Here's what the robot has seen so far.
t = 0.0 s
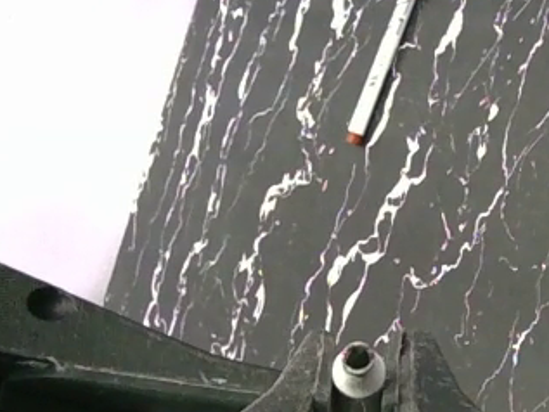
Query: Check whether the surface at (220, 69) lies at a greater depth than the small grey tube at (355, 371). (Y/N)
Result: Y
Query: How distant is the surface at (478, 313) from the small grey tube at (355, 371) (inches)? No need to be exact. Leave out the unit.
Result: 10
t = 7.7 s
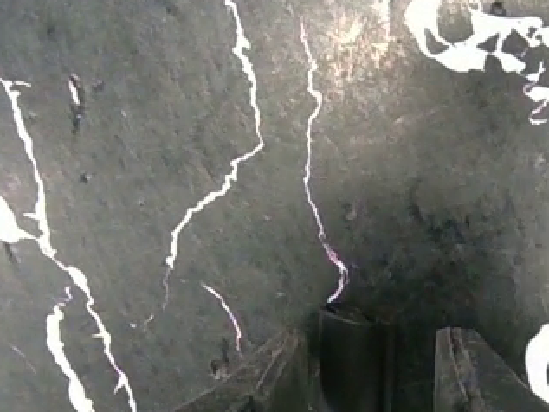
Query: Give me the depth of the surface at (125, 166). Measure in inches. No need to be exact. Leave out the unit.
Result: 6
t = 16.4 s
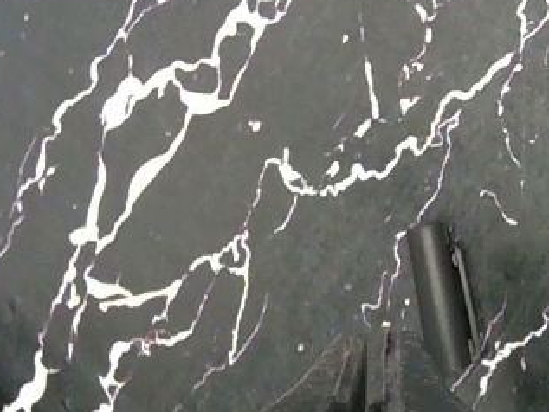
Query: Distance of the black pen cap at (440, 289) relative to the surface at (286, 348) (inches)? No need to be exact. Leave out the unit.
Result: 2
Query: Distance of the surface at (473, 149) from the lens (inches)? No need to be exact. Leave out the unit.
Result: 8
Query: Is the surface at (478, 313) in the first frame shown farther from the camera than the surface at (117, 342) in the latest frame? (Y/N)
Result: Y
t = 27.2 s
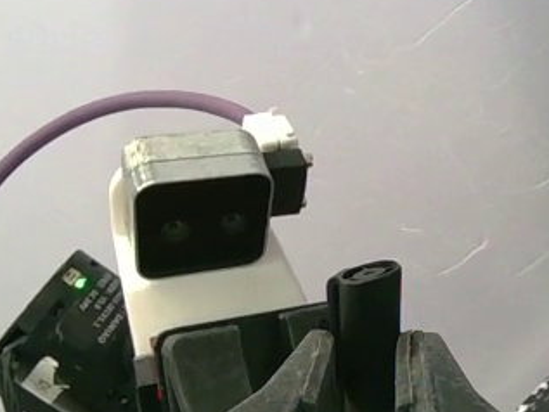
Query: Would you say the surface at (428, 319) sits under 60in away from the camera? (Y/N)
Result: Y
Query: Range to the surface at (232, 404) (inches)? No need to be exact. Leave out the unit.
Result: 9
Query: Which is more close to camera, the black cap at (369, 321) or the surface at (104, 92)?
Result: black cap at (369, 321)
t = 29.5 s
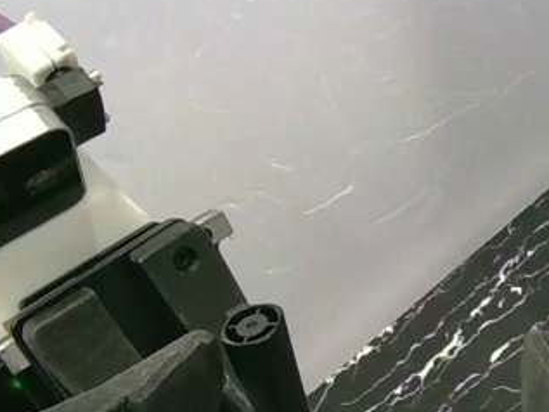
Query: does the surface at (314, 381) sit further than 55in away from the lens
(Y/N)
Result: N
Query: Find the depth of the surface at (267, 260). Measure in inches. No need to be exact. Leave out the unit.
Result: 31
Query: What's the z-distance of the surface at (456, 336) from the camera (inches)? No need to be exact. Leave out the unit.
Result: 28
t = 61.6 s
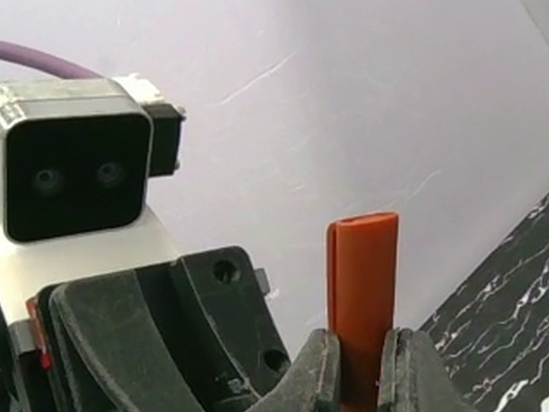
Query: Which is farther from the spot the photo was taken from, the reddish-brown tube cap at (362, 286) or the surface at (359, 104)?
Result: surface at (359, 104)
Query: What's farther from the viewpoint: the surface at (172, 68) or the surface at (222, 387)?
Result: surface at (172, 68)
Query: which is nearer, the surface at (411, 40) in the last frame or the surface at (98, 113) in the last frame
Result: surface at (98, 113) in the last frame
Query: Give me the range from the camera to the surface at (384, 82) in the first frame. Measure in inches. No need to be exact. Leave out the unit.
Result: 19
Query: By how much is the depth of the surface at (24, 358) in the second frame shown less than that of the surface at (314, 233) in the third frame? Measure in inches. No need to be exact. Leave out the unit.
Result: 2
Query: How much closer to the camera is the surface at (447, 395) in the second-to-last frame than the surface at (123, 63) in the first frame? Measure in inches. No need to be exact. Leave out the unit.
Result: 4
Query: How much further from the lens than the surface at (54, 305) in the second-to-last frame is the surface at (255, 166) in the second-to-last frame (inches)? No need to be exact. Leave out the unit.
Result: 21
